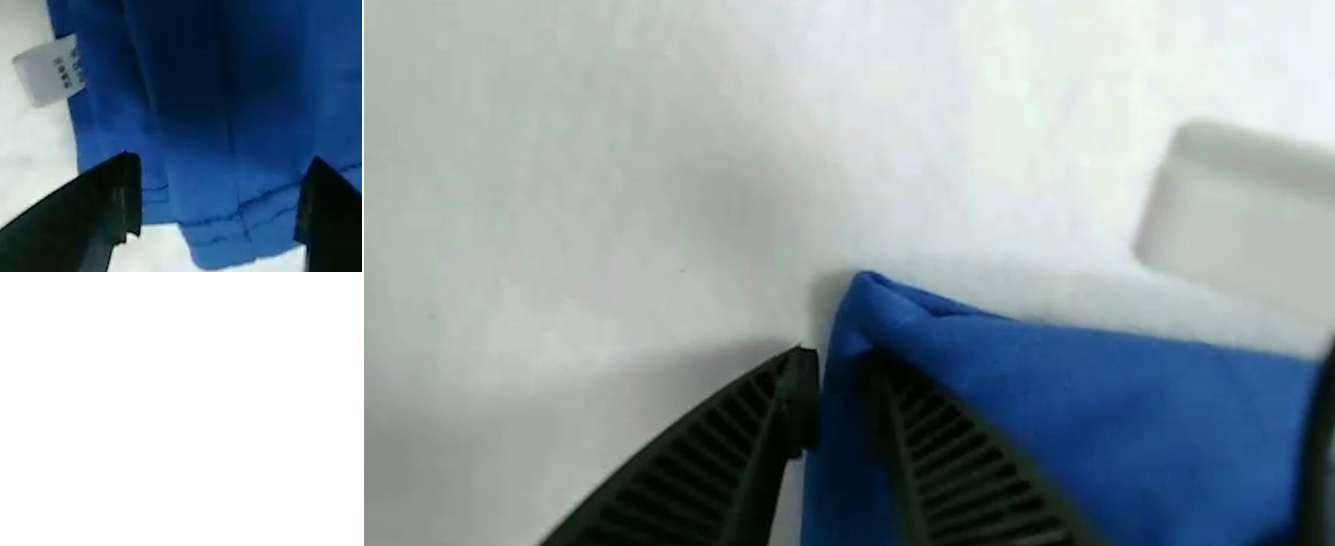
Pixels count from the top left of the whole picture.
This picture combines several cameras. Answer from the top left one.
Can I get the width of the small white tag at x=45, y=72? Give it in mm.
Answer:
15 millimetres
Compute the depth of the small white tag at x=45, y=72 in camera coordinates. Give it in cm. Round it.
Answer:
14 centimetres
